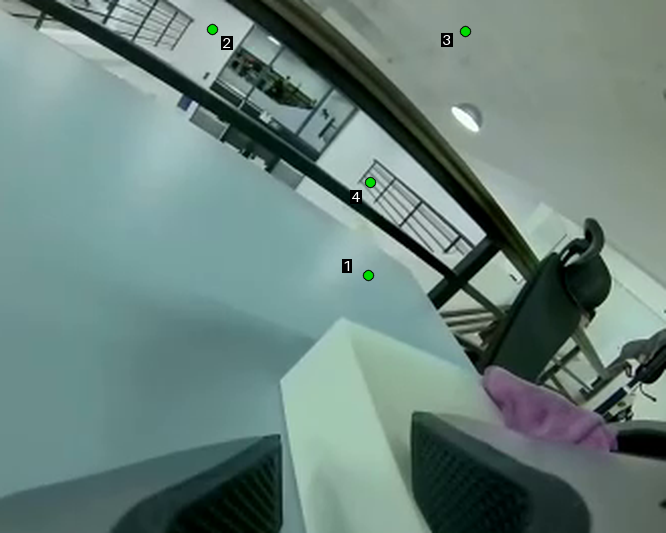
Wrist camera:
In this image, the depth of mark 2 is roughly 4.8 m.
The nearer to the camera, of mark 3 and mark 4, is mark 3.
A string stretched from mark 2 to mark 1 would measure 6.7 m.
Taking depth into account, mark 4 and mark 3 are 3.7 m apart.
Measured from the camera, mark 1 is 0.4 m away.
